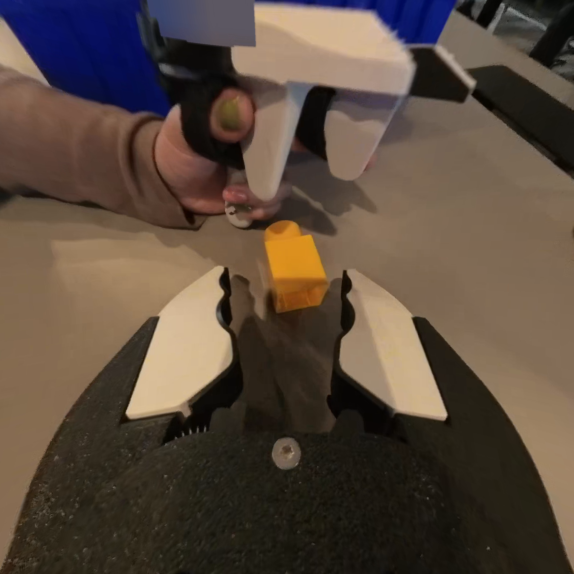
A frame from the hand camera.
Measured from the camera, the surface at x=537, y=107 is 30.9 cm away.
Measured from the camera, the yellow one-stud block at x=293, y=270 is 14.4 cm away.
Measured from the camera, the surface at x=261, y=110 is 8.8 cm away.
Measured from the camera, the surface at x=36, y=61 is 17.9 cm away.
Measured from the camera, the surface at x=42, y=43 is 17.1 cm away.
